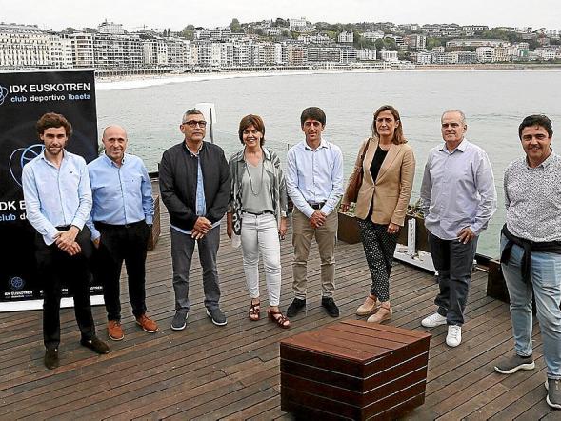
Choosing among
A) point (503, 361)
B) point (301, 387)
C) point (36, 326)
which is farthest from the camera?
point (36, 326)

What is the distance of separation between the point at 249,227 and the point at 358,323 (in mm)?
1070

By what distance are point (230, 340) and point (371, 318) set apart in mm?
1018

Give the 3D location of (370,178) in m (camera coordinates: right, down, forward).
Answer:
(0.61, -0.22, 3.89)

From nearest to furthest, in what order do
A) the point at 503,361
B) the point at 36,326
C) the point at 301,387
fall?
the point at 301,387, the point at 503,361, the point at 36,326

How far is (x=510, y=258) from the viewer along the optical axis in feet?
10.3

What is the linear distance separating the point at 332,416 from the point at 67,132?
7.19 ft

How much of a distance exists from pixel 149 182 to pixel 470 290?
2.70 meters

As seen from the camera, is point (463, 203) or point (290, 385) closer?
point (290, 385)

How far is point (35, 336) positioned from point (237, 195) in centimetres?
165

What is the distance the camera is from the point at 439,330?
3956 millimetres

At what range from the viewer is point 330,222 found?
4.02 m

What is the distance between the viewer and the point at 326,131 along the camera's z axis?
101 feet

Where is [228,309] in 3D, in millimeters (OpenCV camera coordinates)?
(-395, 744, 4333)

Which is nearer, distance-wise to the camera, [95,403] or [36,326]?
[95,403]

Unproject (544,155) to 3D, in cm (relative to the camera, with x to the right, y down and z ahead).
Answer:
(135, -28, 294)

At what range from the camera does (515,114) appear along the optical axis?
43.9 m

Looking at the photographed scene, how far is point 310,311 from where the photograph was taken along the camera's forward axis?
427 cm

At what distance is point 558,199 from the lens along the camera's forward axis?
2893mm

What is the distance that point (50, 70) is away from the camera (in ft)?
12.9

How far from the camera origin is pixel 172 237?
3.85m

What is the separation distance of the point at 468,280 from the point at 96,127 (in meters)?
2.77

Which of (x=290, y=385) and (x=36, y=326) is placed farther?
(x=36, y=326)
